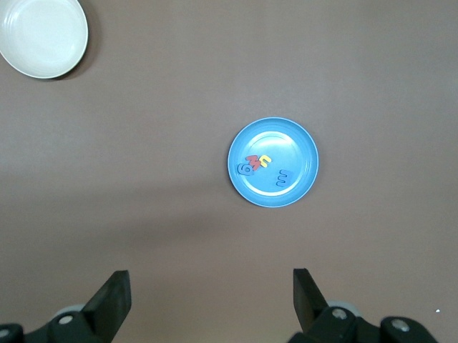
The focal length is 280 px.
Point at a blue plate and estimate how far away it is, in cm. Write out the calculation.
Position in the image: (273, 160)
Endpoints: (227, 162), (318, 162)
Span in pixels = 318 - 227 = 91 px
Real span ≈ 19.6 cm
Depth = focal length × real span / span in pixels = 280 × 19.6 / 91 = 60.3 cm
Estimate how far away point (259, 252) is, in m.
0.646
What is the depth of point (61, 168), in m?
0.628
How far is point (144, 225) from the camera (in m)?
0.641
